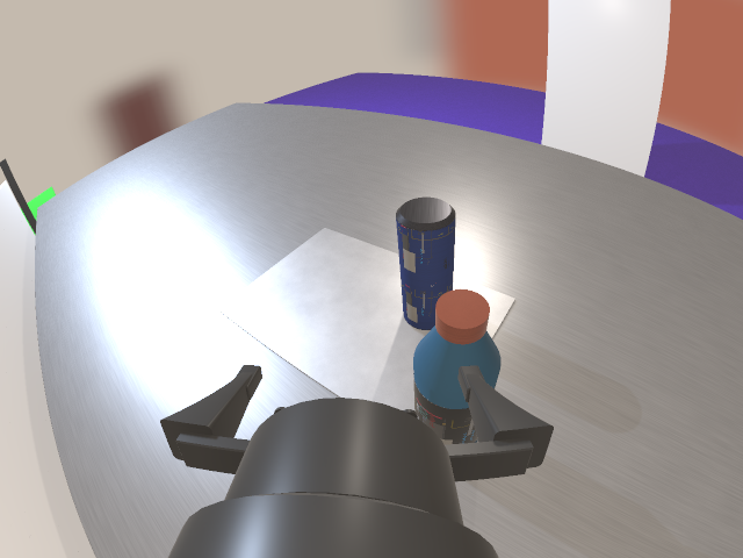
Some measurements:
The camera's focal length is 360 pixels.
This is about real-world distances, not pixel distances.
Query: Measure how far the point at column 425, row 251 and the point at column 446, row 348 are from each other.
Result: 12.7 centimeters
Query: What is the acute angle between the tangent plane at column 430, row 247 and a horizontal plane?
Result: 90°
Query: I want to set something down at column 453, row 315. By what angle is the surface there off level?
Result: 0°
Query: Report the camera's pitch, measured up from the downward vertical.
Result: 49°
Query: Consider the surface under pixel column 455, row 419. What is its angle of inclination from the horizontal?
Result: 90°
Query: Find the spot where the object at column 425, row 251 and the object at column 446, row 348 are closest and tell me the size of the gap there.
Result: 8.5 centimeters
